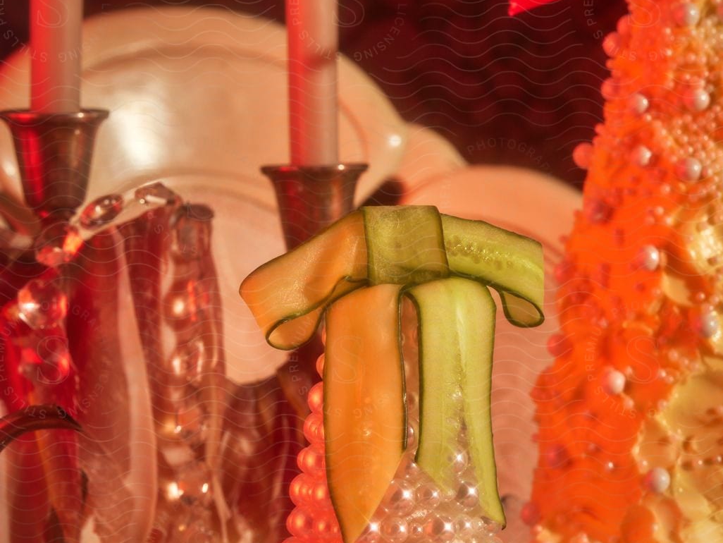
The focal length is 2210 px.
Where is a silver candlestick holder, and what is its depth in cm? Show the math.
Position in the image: (312, 197)
Endpoints: (280, 215), (366, 167)
Span in pixels = √((366 - 280)² + (215 - 167)²) = 98 px
True span ≈ 4.4 cm
Depth = focal length × true span / span in pixels = 2210 × 4.4 / 98 = 99.2 cm
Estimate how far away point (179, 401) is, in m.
1.044
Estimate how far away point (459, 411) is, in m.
0.823
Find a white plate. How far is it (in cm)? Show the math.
Position in the image: (514, 343)
Endpoints: (504, 168), (524, 498)
Span in pixels = √((524 - 504)² + (498 - 168)²) = 331 px
True span ≈ 16.2 cm
Depth = focal length × true span / span in pixels = 2210 × 16.2 / 331 = 108.2 cm
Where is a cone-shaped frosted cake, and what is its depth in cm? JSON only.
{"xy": [394, 459], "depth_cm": 80.2}
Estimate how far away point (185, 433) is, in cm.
104.5
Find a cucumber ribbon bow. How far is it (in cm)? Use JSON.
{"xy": [373, 340], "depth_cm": 80.5}
